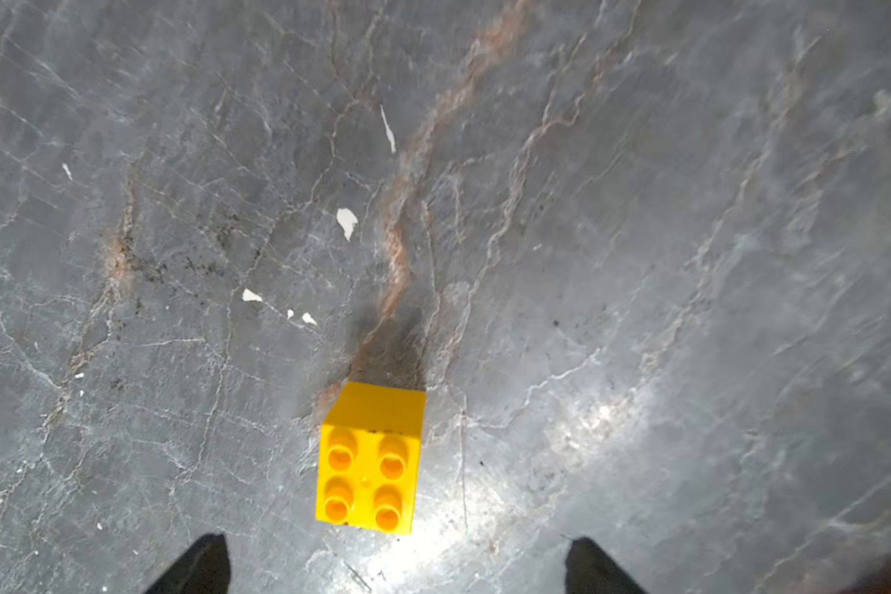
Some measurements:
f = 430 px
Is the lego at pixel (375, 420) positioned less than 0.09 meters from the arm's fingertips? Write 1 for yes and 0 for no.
1
